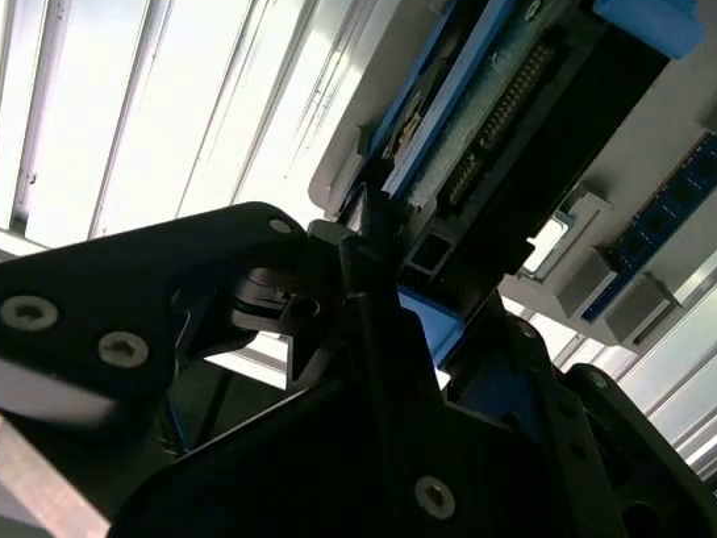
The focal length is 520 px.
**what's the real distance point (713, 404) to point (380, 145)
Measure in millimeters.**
302

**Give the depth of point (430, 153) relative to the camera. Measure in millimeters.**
132

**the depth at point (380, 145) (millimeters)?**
200

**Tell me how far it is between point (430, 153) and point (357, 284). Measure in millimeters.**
48

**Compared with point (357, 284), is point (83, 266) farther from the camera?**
no

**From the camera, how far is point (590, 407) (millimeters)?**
109

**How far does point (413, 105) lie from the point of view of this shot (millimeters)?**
183

